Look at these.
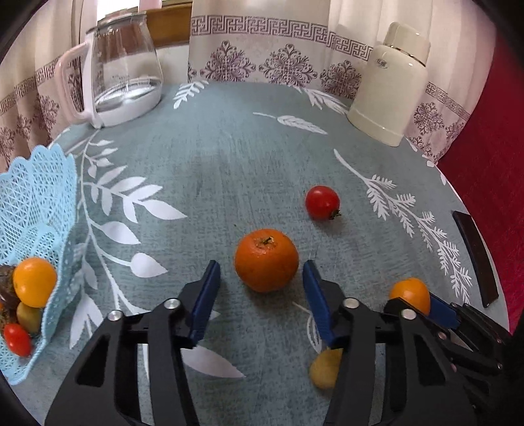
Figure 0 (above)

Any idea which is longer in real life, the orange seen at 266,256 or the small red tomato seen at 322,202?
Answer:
The orange
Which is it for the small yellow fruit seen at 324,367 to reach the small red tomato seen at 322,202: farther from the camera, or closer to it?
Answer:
Farther
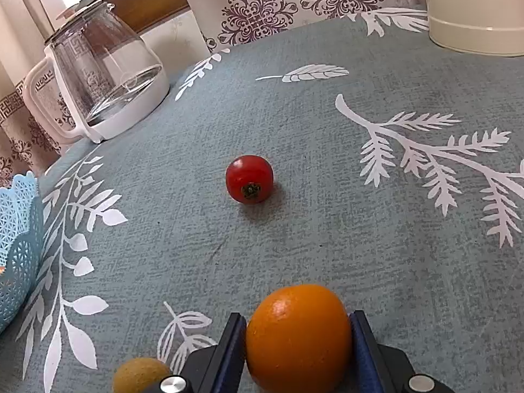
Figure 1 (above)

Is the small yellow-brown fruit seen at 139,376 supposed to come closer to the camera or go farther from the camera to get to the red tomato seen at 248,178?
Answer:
Farther
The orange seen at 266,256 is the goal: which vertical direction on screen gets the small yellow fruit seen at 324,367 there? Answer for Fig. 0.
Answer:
Up
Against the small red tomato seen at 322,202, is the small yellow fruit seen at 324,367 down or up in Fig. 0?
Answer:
Down
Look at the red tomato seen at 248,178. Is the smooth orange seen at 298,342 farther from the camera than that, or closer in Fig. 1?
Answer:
Closer
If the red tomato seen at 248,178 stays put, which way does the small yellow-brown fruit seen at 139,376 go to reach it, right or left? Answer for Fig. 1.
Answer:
Right
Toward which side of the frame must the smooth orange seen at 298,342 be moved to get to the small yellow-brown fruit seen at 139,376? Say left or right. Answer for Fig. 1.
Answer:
Left
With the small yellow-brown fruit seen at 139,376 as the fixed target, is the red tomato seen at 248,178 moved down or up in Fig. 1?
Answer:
Down
